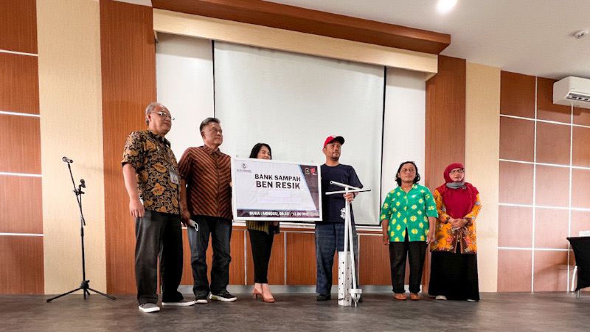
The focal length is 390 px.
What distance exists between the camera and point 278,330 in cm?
220

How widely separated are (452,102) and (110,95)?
400 centimetres

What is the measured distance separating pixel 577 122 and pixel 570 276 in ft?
7.36

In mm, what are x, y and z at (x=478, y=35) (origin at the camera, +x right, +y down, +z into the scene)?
(2123, -1509, 4566)

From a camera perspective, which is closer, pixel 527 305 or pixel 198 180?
pixel 198 180

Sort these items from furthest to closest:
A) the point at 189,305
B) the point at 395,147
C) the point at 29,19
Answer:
the point at 395,147 → the point at 29,19 → the point at 189,305

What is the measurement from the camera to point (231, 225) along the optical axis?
3199mm

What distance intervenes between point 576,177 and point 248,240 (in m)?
4.92

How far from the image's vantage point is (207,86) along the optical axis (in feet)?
13.4

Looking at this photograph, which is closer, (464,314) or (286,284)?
(464,314)

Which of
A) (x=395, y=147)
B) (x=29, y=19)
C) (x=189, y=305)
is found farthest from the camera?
(x=395, y=147)

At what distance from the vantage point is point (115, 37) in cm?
384

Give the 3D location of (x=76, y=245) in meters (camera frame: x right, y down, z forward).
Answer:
(-2.00, 0.72, 3.61)

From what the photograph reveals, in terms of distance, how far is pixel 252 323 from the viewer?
2367 millimetres

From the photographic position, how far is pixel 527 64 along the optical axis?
5320 mm

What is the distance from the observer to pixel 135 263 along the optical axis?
252 cm

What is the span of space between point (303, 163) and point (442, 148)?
8.08 feet

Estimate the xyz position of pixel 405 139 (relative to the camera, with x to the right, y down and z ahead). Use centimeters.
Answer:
(137, -33, 488)

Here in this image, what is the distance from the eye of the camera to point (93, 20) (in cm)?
380

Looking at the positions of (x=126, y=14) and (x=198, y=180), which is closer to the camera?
(x=198, y=180)

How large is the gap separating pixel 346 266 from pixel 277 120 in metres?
1.87

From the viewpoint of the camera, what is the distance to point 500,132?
17.7 ft

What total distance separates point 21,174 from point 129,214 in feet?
3.23
